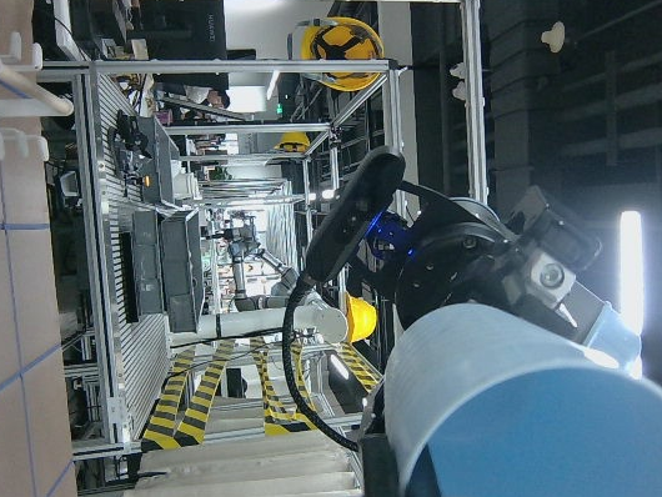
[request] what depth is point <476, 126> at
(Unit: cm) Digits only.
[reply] 129.5
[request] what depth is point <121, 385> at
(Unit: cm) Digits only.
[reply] 174.5
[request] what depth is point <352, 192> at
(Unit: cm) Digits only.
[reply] 32.3
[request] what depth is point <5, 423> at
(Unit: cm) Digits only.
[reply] 88.0
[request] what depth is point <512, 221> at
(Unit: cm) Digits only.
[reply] 29.3
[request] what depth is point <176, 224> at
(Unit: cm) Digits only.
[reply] 193.4
